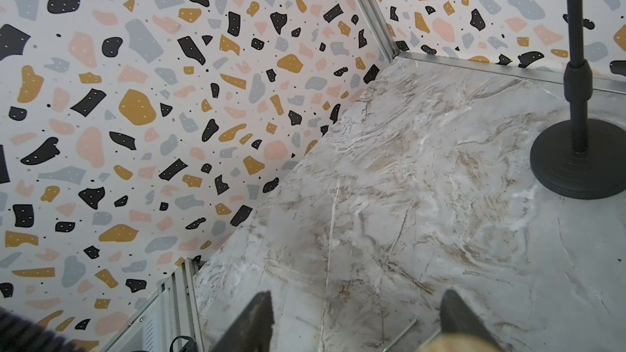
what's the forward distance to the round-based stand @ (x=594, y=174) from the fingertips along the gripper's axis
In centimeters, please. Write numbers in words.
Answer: Twenty-four centimetres.
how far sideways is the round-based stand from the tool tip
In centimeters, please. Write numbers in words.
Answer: Twenty-nine centimetres right.
